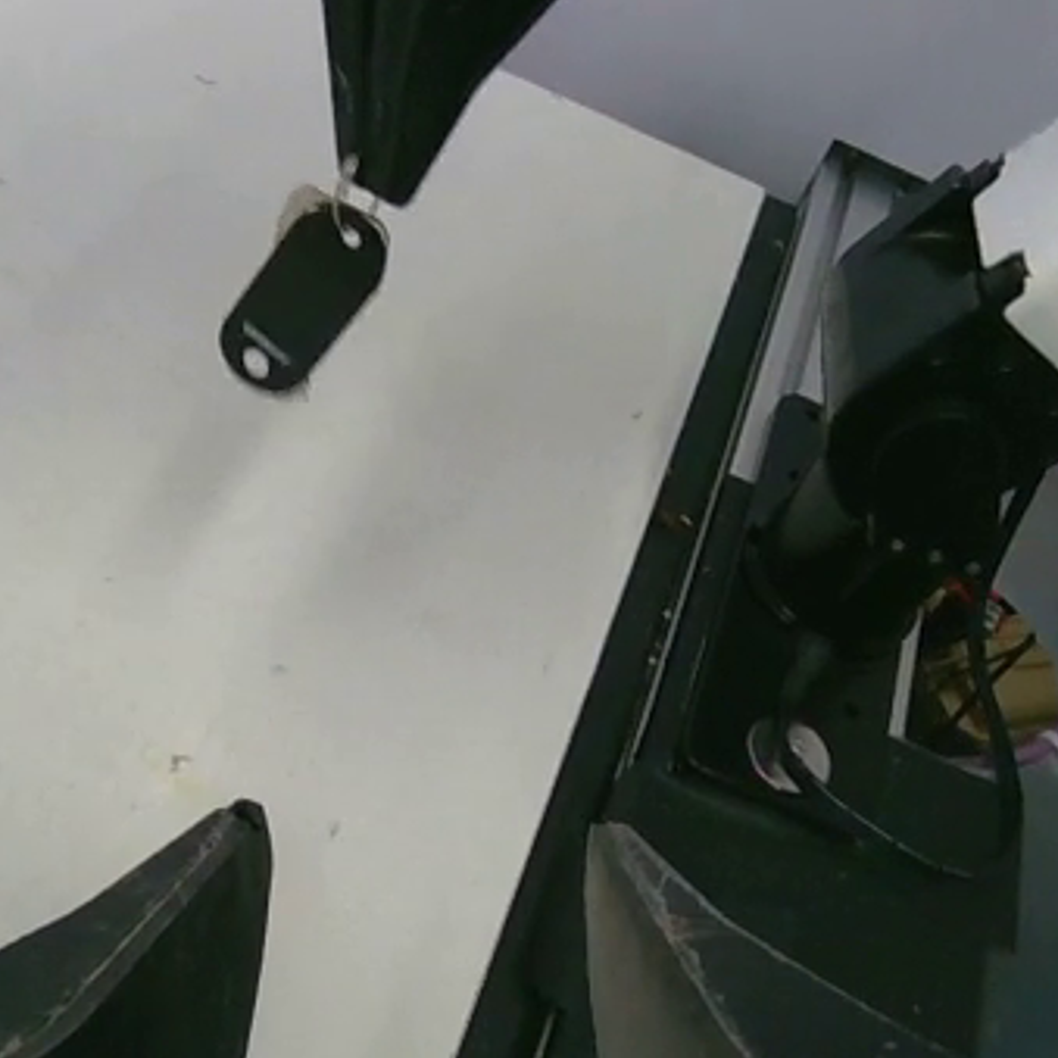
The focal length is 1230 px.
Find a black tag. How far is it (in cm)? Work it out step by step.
Position in the image: (319, 276)
Endpoints: (263, 269), (349, 326)
Size in the image = √((349 − 263)² + (326 − 269)²) = 103 px
Real size ≈ 2.1 cm
Depth = focal length × real size ÷ size in the image = 1230 × 2.1 ÷ 103 = 25.1 cm
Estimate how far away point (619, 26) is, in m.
0.613
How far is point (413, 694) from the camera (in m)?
0.394
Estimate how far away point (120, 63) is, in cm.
52.5
